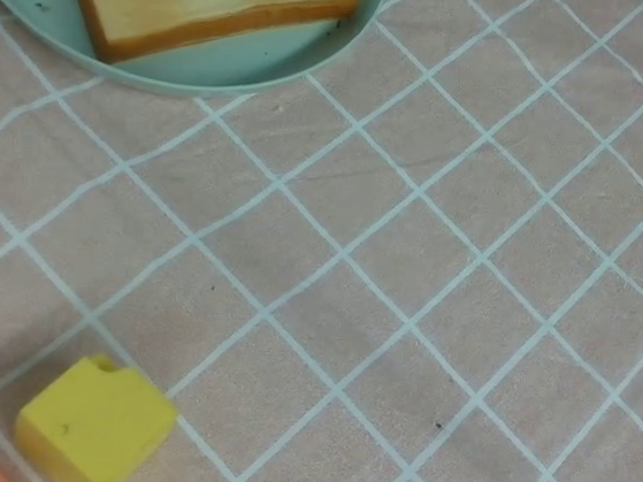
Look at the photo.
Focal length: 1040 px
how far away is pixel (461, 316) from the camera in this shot Approximately 42.0 centimeters.
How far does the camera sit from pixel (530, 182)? Approximately 46.1 centimeters.
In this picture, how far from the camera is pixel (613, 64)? Approximately 51.0 centimeters.
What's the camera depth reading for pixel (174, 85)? Approximately 41.5 centimeters.
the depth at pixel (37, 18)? Approximately 42.5 centimeters.
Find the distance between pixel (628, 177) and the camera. Approximately 47.9 centimeters.
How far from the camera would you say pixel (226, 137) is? Approximately 42.6 centimeters.
